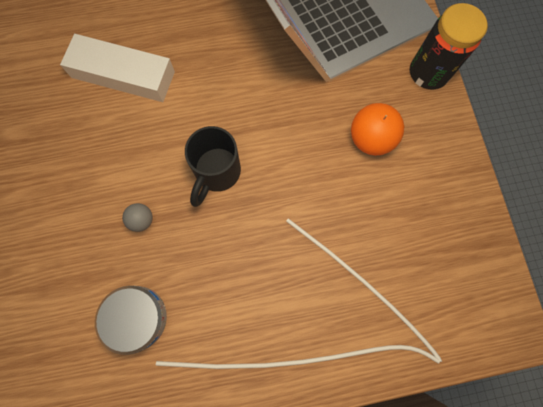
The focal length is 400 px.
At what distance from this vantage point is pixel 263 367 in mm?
524

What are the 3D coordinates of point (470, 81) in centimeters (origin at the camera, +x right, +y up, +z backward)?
(81.6, 49.9, -164.0)

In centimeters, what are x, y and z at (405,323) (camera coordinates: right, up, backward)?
(18.1, -16.3, -54.2)

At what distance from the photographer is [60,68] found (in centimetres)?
62.7

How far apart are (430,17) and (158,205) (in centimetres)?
52.1

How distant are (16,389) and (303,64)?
0.609 m

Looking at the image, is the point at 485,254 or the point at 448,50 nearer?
the point at 448,50

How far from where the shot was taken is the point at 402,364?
53.2 centimetres

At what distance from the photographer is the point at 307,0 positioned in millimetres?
648

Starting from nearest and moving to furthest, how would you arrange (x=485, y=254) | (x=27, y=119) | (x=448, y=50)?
(x=448, y=50)
(x=485, y=254)
(x=27, y=119)

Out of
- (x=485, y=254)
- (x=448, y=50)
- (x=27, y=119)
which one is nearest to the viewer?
(x=448, y=50)

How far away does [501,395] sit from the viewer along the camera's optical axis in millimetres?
1363

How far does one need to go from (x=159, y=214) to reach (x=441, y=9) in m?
1.682

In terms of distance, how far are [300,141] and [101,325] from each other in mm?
371

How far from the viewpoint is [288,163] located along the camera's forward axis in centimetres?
59.5

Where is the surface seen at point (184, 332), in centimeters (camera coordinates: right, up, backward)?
(-11.7, -17.3, -53.8)

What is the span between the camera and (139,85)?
583 mm

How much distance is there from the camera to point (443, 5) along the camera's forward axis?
1.725 meters

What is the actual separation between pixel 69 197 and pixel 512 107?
167.9cm

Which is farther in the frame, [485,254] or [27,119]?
[27,119]

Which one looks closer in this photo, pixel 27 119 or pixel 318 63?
pixel 318 63

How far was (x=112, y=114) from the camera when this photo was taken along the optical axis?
610mm

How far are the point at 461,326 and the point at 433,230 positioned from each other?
13.5 cm
